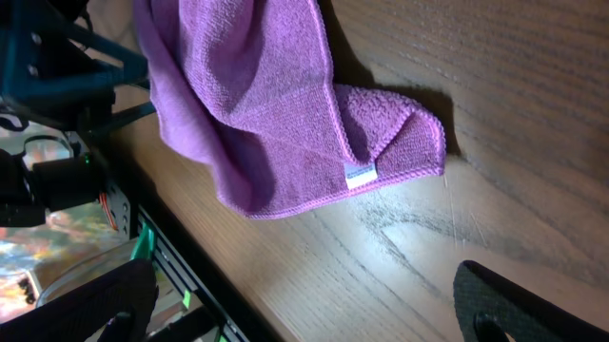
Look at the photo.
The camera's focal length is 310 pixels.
- greater camera distance (the point at <189, 89>, the point at <358, 235>): point at <189, 89>
- greater camera distance (the point at <178, 256>, the point at <494, 178>): point at <178, 256>
- greater camera distance (the point at <438, 318>, the point at <127, 116>): point at <127, 116>
- the point at <563, 128> depth from viewpoint (centimetres): 11.6
- Euclidean distance the point at <563, 128> to the point at <178, 256> (centimetres): 31.9
